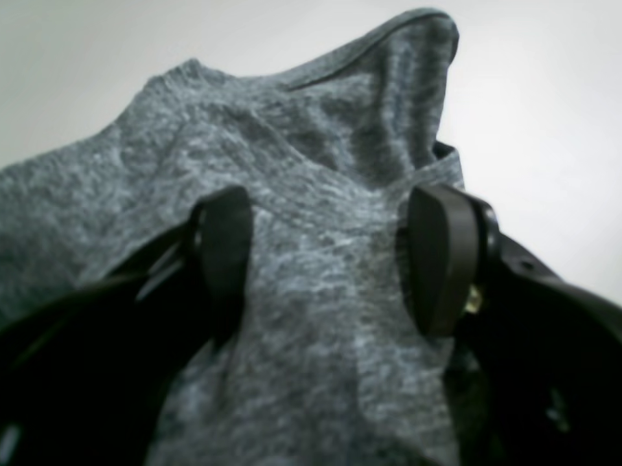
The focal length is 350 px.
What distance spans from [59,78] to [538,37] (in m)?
0.269

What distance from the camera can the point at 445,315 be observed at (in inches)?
3.30

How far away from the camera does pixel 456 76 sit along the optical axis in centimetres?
17.5

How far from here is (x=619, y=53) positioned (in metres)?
0.170

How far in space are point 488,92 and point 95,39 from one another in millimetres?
233

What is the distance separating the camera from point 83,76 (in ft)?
0.691

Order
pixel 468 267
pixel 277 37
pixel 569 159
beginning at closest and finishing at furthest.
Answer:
pixel 468 267 < pixel 569 159 < pixel 277 37

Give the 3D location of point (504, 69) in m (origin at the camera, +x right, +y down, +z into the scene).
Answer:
(0.099, -0.084, 0.173)

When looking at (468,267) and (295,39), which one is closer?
(468,267)

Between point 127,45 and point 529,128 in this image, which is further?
point 127,45

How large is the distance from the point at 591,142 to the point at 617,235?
4.7 cm

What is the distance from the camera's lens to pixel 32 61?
0.224m

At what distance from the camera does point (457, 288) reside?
0.079m

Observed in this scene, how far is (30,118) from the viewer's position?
0.199 m

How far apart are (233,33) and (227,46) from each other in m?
0.012

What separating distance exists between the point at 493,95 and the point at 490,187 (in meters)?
0.053

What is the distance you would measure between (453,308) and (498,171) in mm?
95

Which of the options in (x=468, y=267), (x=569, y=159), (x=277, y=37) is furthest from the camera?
(x=277, y=37)

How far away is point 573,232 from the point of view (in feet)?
0.449

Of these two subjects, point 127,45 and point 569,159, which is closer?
point 569,159

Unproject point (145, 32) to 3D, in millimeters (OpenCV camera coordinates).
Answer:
(-100, -122, 223)

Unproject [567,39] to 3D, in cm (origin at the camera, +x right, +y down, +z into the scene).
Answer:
(13.8, -10.5, 17.8)

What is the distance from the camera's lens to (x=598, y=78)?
0.165 m
